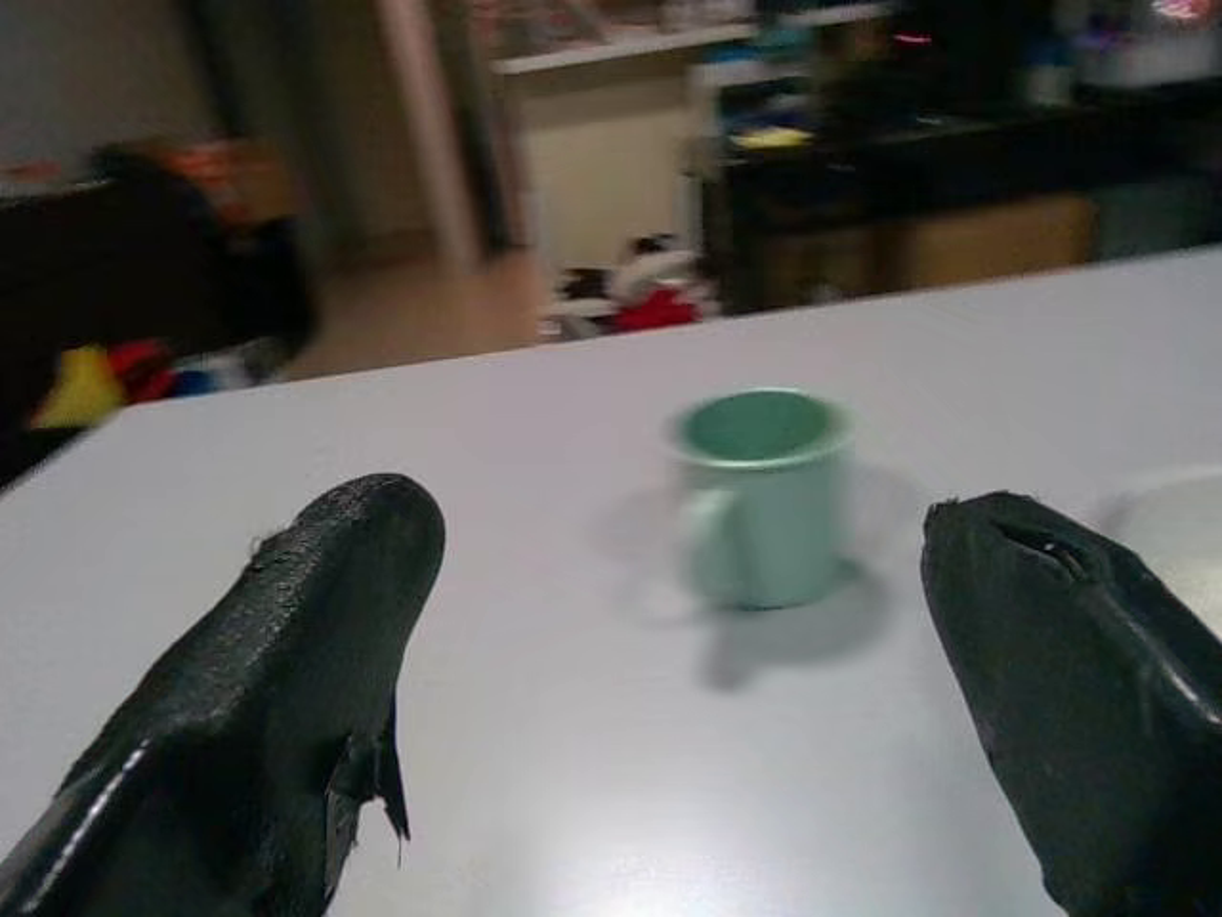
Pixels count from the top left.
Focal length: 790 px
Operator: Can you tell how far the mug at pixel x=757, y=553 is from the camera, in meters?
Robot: It's 0.35 meters away.
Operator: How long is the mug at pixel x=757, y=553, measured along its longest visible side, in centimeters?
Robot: 11 centimeters, roughly.
